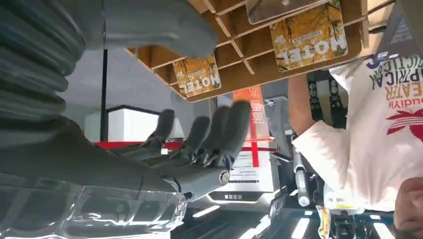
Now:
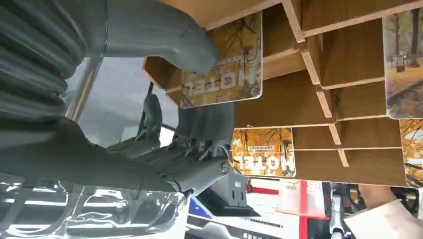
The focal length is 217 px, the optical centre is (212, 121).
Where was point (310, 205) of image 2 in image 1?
[257, 132]
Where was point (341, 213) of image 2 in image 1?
[300, 154]
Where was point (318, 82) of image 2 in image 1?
[214, 11]
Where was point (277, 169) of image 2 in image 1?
[209, 85]
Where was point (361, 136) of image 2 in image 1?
[254, 48]
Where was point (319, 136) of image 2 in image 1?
[232, 55]
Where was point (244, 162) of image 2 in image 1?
[187, 87]
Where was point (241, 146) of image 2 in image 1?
[183, 76]
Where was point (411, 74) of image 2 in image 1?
out of view
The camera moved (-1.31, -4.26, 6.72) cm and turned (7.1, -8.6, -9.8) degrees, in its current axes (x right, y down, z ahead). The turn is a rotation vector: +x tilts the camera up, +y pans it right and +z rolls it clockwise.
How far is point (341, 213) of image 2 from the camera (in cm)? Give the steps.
In image 1: (300, 154)
Lens distortion: small
Corrected for the turn = (300, 154) rotated by (-7.1, 8.6, 9.8) degrees = (334, 205)
Disparity in y = 205 - 213 = -8 px, too small to triangulate
Estimated depth ≈ 166.7 cm
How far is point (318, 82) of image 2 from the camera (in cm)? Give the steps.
In image 1: (214, 11)
Lens distortion: small
Corrected for the turn = (214, 11) rotated by (-7.1, 8.6, 9.8) degrees = (262, 46)
Disparity in x = 262 - 318 = -56 px
Pixels from centre = 262 - 212 = 50 px
Depth = (focal length · move right - pixels from centre · move ahead) / disparity = (217 · (-1.31) - 50 · 6.72) / (-56) = (-284.27 - 336) / (-56) = -620.27 / (-56) = 11.1 cm
